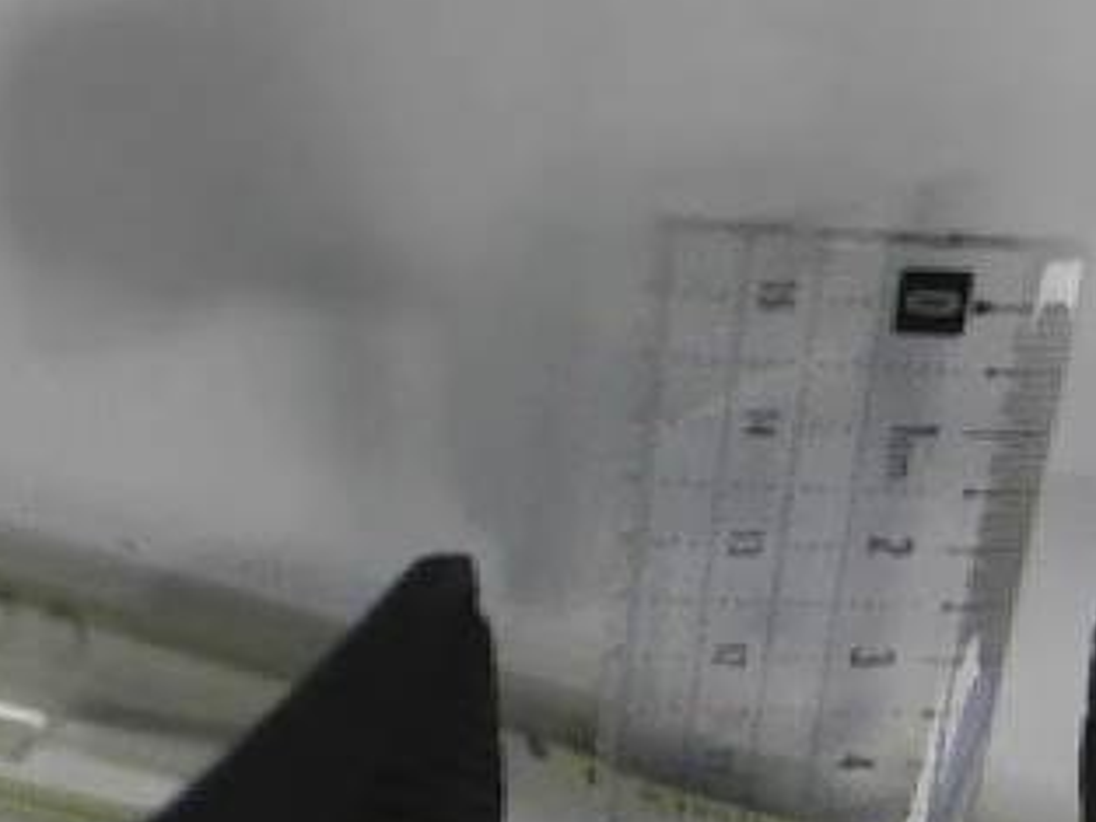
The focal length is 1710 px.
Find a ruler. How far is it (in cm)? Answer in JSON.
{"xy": [852, 386], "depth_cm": 12.2}
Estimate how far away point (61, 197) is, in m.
0.12
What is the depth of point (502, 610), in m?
0.14
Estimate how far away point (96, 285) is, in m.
0.12
